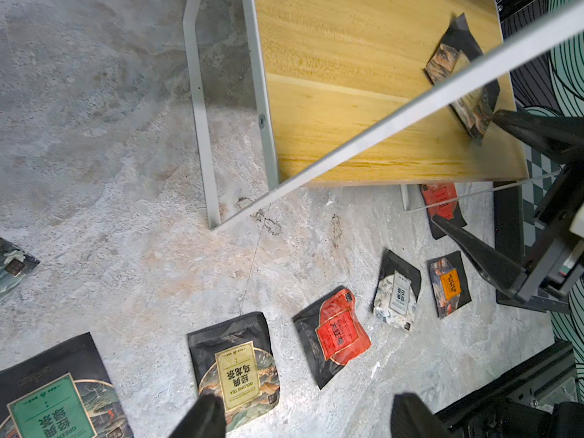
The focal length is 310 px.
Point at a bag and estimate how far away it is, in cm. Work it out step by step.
Location: (235, 367)
Opposite edges: (196, 381), (275, 364)
Size in the image = √((275 - 196)² + (381 - 364)²) = 81 px
Physical size ≈ 7.6 cm
Distance = focal length × physical size / size in the image = 310 × 7.6 / 81 = 29.1 cm
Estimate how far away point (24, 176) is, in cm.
24.1
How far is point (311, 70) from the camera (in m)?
0.19
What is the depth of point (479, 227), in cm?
55.2
